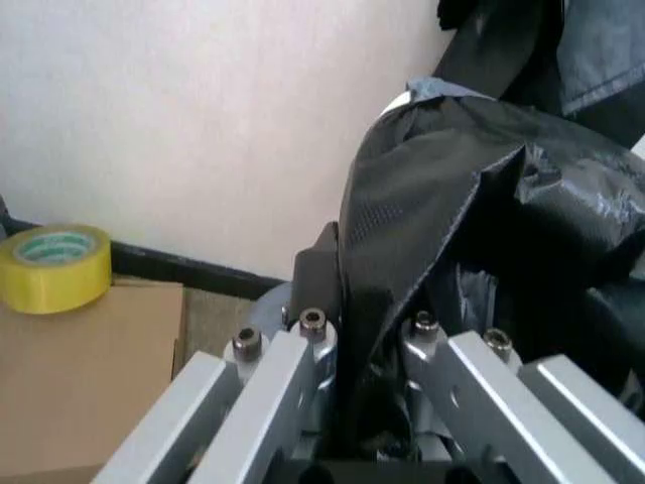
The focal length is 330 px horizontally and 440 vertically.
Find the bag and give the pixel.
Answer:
[474, 232]

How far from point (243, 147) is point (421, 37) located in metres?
0.222

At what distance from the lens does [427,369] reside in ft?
0.293

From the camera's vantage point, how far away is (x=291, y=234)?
481mm

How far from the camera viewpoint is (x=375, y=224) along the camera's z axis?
10.8 cm

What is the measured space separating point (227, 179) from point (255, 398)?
387 mm

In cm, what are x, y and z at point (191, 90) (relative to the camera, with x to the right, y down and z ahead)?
(-14.6, -12.9, 36.3)

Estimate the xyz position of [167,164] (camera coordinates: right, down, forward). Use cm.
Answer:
(-19.9, -7.7, 41.6)

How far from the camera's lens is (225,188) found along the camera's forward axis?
1.428 ft

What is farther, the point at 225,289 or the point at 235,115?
the point at 225,289

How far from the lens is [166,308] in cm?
46.2

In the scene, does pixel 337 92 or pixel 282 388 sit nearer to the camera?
pixel 282 388

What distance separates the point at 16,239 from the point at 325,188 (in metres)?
0.407

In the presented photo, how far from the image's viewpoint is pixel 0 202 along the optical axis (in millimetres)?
451

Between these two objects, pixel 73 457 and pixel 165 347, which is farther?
pixel 165 347

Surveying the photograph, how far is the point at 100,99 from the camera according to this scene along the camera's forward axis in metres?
0.368

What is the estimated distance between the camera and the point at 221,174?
42.5cm

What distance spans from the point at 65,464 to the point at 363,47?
45.5 centimetres
